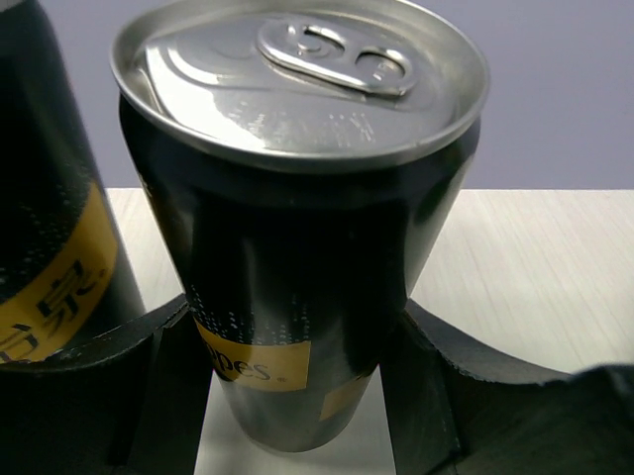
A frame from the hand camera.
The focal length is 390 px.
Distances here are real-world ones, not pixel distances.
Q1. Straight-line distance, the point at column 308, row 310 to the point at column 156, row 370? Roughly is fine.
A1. Approx. 4 centimetres.

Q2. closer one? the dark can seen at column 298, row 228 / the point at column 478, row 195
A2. The dark can seen at column 298, row 228.

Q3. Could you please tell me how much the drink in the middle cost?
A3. Sorry, I can't tell its price from the photo.

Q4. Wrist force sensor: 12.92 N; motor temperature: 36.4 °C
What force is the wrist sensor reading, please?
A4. It reads 12.92 N.

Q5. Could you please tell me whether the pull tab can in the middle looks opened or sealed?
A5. It looks sealed.

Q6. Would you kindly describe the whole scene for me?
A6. A black can with a silver top and a yellow-orange label band stands on a pale surface, between two dark gripper fingers. Part of another dark object with a similar yellow-orange band is visible at the left edge. A plain greyish-purple background fills the top of the view.

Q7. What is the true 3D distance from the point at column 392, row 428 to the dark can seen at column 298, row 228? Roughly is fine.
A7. Approx. 9 centimetres.

